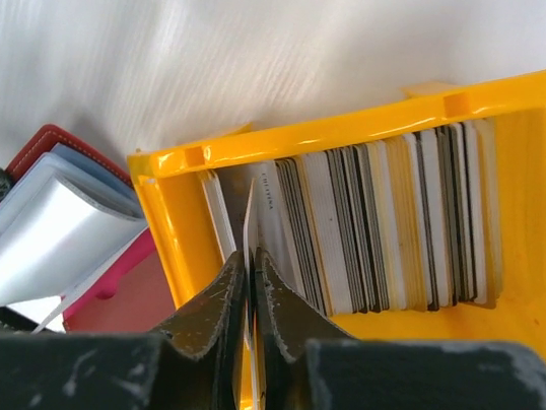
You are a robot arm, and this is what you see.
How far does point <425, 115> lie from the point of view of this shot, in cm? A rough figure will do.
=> 13 cm
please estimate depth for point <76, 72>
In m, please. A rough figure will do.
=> 0.22 m
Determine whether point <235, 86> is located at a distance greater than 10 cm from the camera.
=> yes
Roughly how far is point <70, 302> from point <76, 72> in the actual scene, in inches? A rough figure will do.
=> 6 in
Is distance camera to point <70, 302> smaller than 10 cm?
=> no
